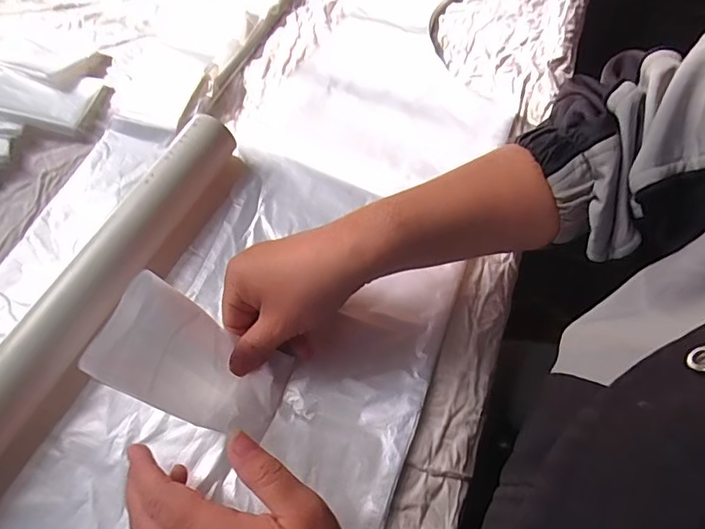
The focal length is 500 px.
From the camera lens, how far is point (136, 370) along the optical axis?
0.859 ft

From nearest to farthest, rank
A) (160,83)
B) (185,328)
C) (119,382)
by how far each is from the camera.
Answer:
(119,382) < (185,328) < (160,83)

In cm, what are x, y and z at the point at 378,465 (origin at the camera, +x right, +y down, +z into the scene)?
(1.6, 12.5, 30.9)

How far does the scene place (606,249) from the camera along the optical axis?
30.6 centimetres

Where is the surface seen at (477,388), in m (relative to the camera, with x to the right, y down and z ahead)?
(0.087, 0.086, 0.345)

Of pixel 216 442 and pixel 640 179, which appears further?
pixel 216 442

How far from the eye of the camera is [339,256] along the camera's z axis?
0.937 ft

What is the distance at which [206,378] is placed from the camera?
0.304m

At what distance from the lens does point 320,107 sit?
0.442 m

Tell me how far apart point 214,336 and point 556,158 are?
0.762 ft

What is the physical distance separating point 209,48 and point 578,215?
0.357 m

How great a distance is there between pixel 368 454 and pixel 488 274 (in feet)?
0.535

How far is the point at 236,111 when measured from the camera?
442 mm

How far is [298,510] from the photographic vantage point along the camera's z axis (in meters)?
0.231

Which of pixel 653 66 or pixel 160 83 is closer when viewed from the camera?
pixel 653 66

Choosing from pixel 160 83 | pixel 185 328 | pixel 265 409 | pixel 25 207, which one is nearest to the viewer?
pixel 185 328

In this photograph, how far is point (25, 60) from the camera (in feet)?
1.471

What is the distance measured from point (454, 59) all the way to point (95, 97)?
13.00 inches

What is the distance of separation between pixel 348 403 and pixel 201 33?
1.225 feet

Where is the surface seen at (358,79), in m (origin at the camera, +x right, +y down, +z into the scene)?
(0.005, -0.169, 0.455)

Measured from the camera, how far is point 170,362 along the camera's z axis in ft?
0.918

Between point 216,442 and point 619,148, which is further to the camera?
point 216,442

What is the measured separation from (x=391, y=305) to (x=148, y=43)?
1.137ft
